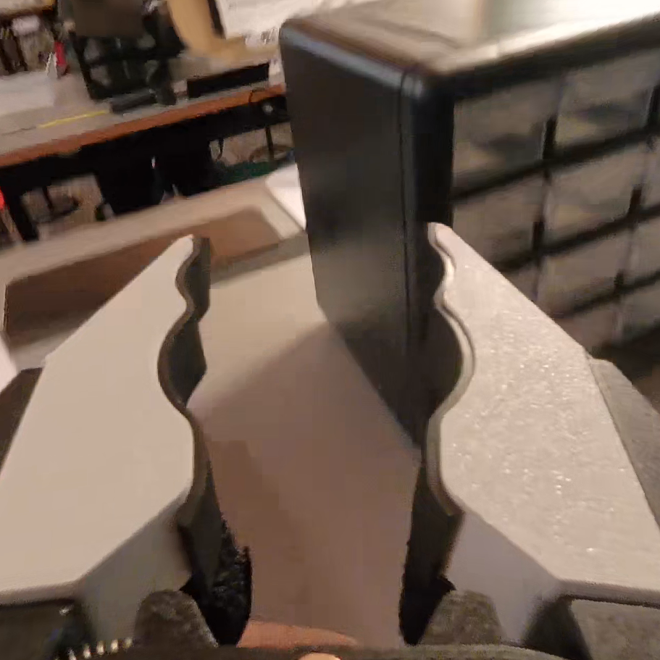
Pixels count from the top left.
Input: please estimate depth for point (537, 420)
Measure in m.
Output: Maybe 0.084 m.
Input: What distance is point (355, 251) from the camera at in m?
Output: Depth: 0.318 m.
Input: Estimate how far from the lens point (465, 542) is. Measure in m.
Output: 0.071 m.
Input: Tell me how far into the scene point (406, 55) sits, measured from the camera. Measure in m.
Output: 0.219 m or so.
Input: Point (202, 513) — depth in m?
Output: 0.073 m, roughly.
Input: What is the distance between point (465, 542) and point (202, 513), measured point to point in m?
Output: The distance is about 0.032 m.
